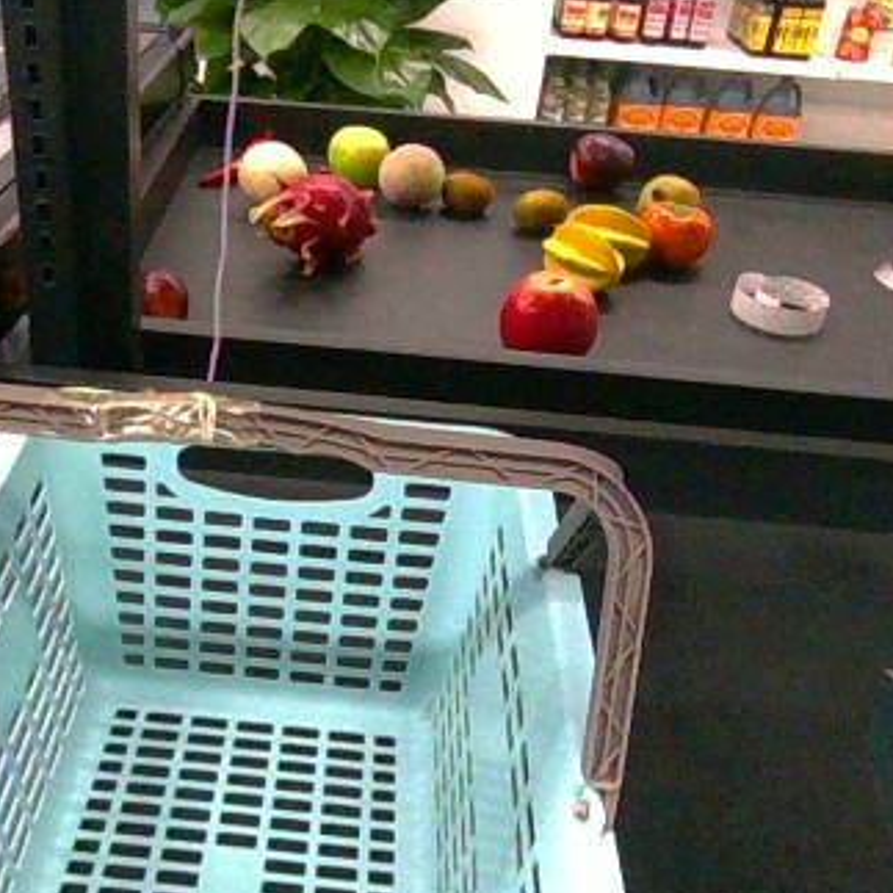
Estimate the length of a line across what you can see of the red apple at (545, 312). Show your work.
Physical size: about 9.5 cm
Endpoints: (501, 312), (598, 312)
Size in the image = 598 - 501 = 97 px
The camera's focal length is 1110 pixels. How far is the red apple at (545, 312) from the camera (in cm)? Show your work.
Depth = focal length * physical size / size in the image = 1110 * 9.5 / 97 = 108.7 cm
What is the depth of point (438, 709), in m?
0.67
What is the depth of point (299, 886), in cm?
58.4
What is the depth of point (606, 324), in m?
1.22
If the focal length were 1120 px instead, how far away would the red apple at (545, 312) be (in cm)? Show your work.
Depth = focal length * physical size / size in the image = 1120 * 9.5 / 97 = 109.7 cm
